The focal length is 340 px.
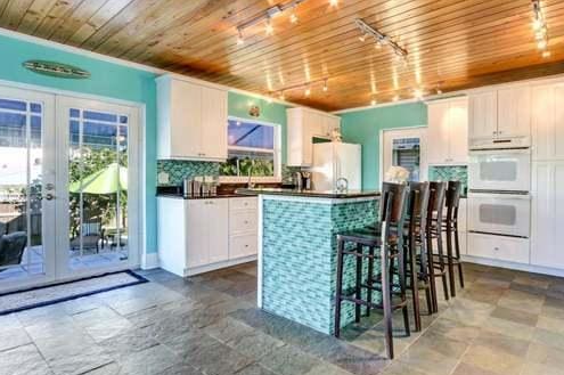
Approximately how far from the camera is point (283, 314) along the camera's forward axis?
2928mm

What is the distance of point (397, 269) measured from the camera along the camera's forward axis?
3.02m

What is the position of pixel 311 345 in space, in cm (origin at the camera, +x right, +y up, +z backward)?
(20, -111, -243)

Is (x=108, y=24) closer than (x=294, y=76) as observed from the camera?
Yes

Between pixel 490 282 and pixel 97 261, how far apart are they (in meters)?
4.53

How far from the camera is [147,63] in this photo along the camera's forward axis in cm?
406

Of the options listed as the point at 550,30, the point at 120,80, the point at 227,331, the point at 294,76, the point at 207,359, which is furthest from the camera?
the point at 294,76

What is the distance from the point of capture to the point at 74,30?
10.2 ft

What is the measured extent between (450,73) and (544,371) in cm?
359

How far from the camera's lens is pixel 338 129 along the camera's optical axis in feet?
22.3

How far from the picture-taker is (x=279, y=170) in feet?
19.7

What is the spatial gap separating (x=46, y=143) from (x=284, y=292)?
2.91m

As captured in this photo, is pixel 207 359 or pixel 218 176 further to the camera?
pixel 218 176

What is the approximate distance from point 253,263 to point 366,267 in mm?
1981

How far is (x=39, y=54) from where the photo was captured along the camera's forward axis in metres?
3.30

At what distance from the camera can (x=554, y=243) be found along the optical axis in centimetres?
429

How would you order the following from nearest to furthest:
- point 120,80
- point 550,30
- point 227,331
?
point 227,331
point 550,30
point 120,80

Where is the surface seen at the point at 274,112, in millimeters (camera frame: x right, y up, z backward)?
(-150, 1303, -5860)

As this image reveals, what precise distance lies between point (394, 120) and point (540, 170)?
235 cm

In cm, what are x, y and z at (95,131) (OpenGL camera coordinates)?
(-217, 65, -383)

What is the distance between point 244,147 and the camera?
5.49 meters

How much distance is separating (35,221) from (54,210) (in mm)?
198

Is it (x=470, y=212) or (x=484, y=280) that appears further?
(x=470, y=212)
